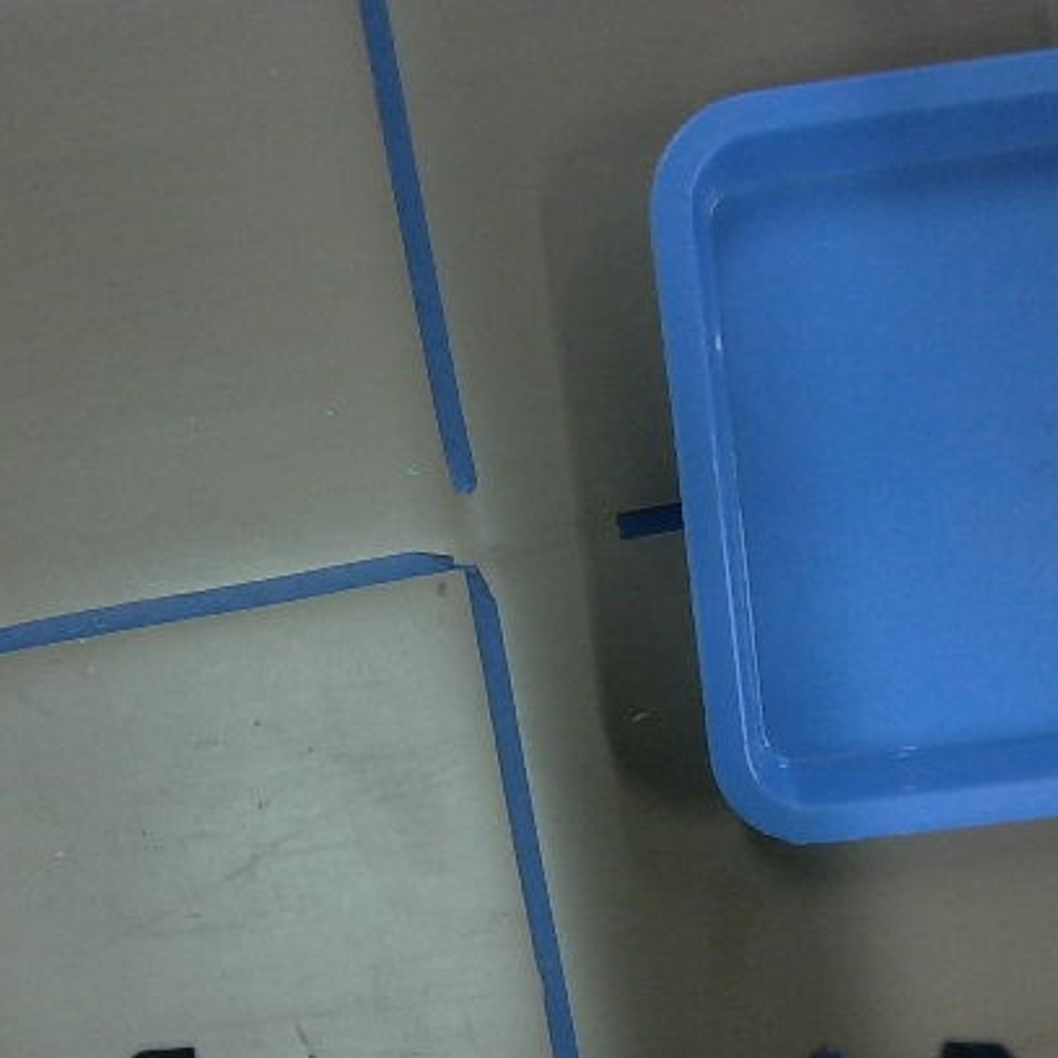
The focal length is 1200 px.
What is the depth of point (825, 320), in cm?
44.8
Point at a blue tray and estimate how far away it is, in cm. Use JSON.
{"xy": [984, 299], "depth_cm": 44.5}
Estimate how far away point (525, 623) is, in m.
0.470
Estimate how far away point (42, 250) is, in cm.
45.8
